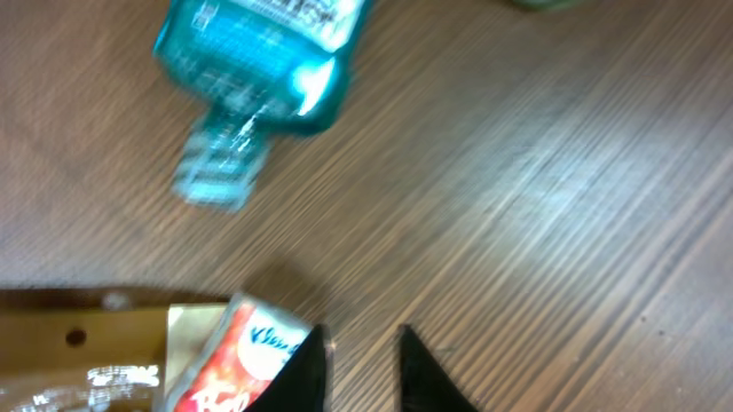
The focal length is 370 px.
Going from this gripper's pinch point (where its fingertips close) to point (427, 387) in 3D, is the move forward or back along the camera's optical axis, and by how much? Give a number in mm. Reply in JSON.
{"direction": "back", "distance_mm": 25}

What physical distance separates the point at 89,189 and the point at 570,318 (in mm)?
282

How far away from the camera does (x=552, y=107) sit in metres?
0.219

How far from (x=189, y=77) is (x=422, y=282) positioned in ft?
0.505

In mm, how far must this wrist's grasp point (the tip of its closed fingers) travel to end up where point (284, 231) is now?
105

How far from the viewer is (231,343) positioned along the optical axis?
0.605 ft

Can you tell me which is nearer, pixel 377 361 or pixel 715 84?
pixel 377 361

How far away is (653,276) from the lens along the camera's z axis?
0.255 metres

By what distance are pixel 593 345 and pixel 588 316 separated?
0.022 metres

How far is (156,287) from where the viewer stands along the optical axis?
0.178m

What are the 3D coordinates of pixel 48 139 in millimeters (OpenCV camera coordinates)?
(-137, -29, 161)

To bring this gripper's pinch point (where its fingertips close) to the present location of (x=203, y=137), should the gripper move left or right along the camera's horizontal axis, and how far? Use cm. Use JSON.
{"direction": "left", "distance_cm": 6.2}

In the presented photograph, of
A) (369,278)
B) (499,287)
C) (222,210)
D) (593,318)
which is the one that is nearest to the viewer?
(222,210)

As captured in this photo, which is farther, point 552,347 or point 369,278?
point 552,347

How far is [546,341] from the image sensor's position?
23.9 centimetres

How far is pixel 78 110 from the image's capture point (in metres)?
0.162

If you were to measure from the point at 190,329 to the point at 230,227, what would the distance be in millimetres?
53

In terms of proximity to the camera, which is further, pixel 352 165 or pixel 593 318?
pixel 593 318

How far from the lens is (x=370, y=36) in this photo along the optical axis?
189 millimetres

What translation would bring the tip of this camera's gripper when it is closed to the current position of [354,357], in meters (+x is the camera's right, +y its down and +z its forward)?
(-0.005, 0.051, 0.113)

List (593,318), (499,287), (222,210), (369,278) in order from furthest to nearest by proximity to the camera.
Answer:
(593,318), (499,287), (369,278), (222,210)

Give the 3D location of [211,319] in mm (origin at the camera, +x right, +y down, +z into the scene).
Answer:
(-75, 57, 182)

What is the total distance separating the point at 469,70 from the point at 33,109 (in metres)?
0.208

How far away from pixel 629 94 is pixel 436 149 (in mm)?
136

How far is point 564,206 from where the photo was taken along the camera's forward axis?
230mm

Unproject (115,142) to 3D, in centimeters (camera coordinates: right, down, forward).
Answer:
(-11.2, -2.8, 16.7)

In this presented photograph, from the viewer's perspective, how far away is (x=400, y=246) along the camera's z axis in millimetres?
206
